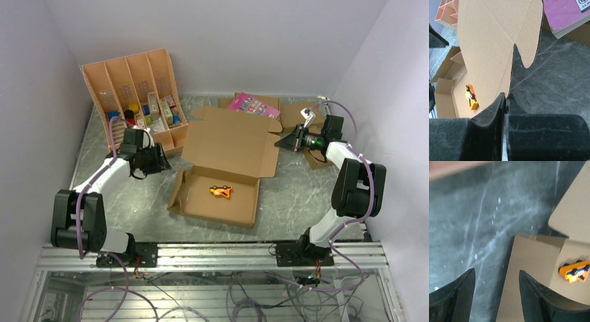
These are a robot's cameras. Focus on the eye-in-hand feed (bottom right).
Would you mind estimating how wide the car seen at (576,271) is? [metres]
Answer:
0.037
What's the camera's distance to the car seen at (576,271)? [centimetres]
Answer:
27.6
